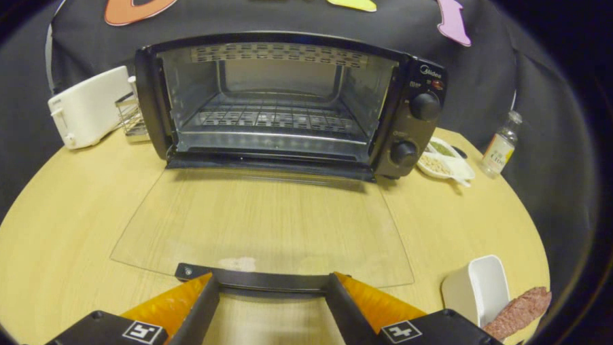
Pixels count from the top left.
> Now determine: the black toaster oven at (418, 121) or the spot at (103, 149), which is farther from the camera?
I'd go with the spot at (103, 149).
> Now determine: the spot at (264, 232) or the spot at (178, 180), which is farther from the camera?
I'd go with the spot at (178, 180).
> Now determine: the spot at (351, 176) or the spot at (326, 263), which is farther from the camera?
I'd go with the spot at (351, 176).
> From where this photo was taken, how far away is the spot at (227, 253) (mm)?
Maybe 177 mm.
> Estimate the distance between the camera and the spot at (268, 250). Use mm.
Roughly 189 mm from the viewpoint.
> Determine the distance from the black toaster oven at (418, 121) to the spot at (264, 232). Use mm.
Approximately 223 mm.
